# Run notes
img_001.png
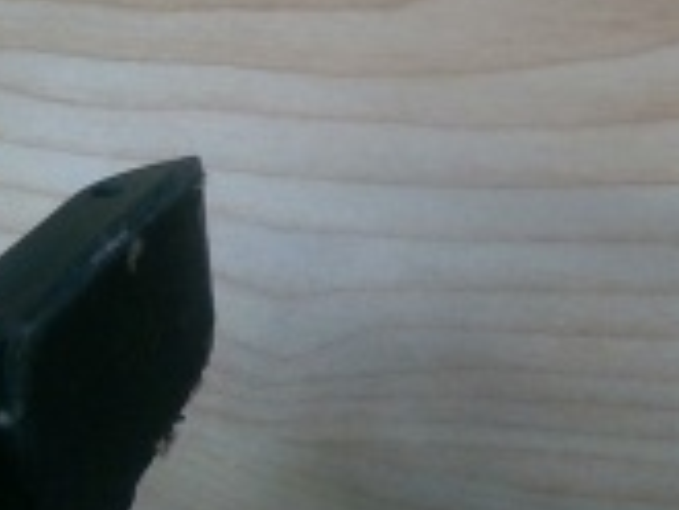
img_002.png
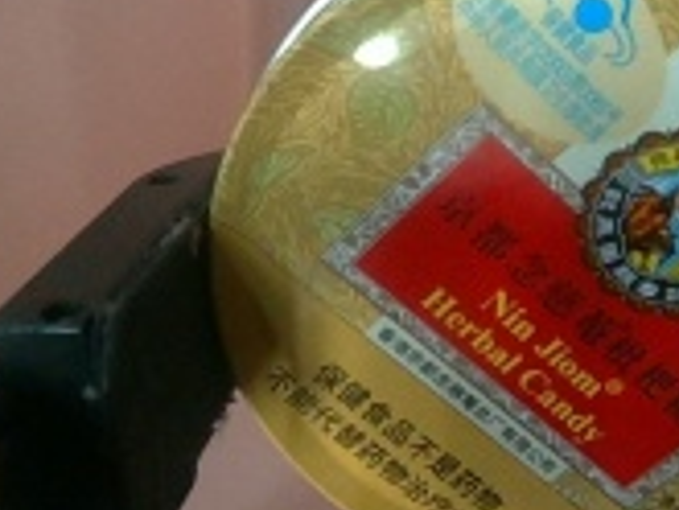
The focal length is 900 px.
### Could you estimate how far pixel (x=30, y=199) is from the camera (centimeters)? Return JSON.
{"value_cm": 21.8}

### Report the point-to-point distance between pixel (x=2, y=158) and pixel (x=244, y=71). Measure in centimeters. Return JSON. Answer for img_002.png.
{"value_cm": 6.3}

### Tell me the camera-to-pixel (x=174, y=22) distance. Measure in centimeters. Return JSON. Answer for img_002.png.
{"value_cm": 19.0}

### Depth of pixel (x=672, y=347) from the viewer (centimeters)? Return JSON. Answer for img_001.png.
{"value_cm": 11.0}

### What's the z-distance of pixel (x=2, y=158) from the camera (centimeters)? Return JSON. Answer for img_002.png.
{"value_cm": 21.5}

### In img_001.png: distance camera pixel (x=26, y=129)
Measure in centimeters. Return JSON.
{"value_cm": 15.4}

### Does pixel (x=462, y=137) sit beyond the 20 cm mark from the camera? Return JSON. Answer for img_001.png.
{"value": false}

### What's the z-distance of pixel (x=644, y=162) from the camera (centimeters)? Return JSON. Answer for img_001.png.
{"value_cm": 12.3}

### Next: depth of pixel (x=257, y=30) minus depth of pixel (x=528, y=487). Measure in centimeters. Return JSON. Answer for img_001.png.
{"value_cm": 4.6}

